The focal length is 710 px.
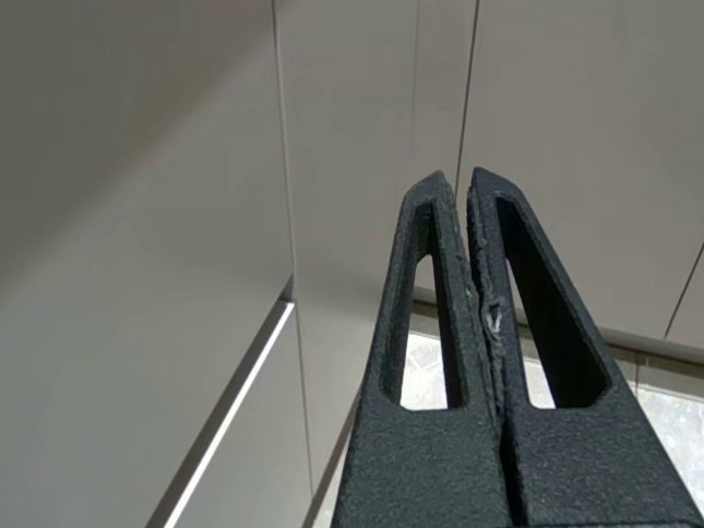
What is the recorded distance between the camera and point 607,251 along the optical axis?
0.904 m

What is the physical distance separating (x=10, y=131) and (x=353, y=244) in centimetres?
46.0

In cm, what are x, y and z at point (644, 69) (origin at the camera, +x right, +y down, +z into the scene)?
(31.1, -20.8, 73.2)

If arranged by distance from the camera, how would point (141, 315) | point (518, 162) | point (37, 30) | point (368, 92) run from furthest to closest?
point (518, 162), point (368, 92), point (141, 315), point (37, 30)

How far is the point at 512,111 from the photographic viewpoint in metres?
0.817

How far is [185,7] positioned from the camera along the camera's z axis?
317 millimetres

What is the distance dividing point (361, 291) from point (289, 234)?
9.93 inches

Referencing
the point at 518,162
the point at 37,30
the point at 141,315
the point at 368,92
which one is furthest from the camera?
the point at 518,162

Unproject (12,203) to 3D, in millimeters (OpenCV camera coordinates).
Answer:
(-115, -21, 246)

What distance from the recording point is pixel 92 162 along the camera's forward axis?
28.1 centimetres

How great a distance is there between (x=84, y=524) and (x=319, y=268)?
304 millimetres

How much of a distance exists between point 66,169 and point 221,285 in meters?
0.164

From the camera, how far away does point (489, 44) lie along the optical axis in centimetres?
77.1

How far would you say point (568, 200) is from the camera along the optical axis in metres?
0.873

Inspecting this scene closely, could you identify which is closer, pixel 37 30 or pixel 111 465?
pixel 37 30

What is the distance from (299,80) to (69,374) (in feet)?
0.800

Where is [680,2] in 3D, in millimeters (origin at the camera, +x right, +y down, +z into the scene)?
(326, -261, 678)

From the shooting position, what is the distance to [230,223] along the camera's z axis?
0.417 m

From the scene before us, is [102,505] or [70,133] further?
[102,505]

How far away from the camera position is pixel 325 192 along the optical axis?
1.864 feet

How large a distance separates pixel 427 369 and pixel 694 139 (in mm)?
492

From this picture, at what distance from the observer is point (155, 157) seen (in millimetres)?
323

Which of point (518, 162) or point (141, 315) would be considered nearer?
point (141, 315)
